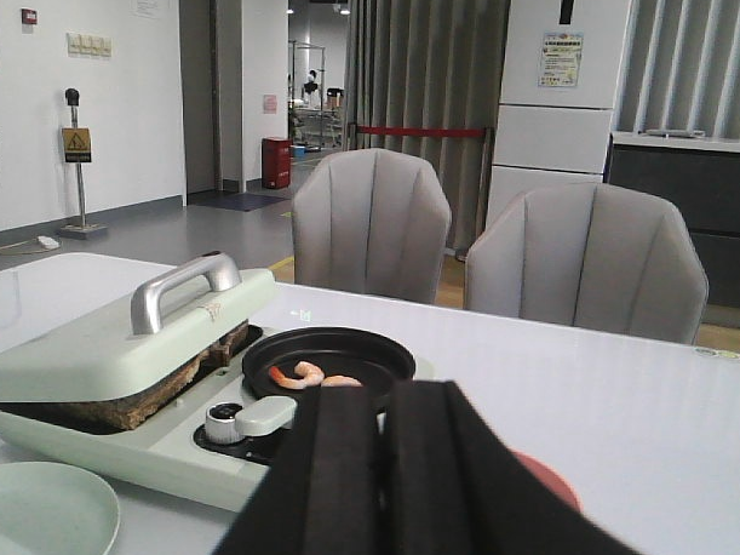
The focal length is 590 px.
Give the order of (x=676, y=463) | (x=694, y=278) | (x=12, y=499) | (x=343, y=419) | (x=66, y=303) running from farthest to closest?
(x=694, y=278) > (x=66, y=303) > (x=676, y=463) > (x=12, y=499) > (x=343, y=419)

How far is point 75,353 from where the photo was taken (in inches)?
18.75

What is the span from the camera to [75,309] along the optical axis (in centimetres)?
87.5

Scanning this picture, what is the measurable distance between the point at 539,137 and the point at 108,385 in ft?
9.785

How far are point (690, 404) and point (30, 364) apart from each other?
26.80 inches

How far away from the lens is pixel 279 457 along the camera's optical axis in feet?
0.300

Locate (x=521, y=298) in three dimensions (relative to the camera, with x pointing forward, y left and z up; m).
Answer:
(1.355, -0.343, -0.048)

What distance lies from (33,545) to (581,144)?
3039mm

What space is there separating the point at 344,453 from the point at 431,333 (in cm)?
76.8

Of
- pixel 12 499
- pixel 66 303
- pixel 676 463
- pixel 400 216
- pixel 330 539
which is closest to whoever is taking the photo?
pixel 330 539

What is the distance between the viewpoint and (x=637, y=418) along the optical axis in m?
0.658

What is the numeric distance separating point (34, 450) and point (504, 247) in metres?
1.030

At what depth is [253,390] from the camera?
1.750ft

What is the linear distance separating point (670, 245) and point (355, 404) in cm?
125.5

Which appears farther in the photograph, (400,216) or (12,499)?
(400,216)

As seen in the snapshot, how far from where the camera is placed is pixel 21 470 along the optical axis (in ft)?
1.586

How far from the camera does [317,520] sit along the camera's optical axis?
0.259ft

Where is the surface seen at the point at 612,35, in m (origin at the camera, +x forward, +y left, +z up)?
(2.849, -1.154, 1.151)

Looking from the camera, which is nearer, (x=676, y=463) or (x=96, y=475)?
(x=96, y=475)

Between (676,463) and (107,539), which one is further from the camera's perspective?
(676,463)

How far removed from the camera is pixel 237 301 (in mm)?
579

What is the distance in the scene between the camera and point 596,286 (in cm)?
131.1

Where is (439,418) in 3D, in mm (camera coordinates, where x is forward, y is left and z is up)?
(103, -12, -24)
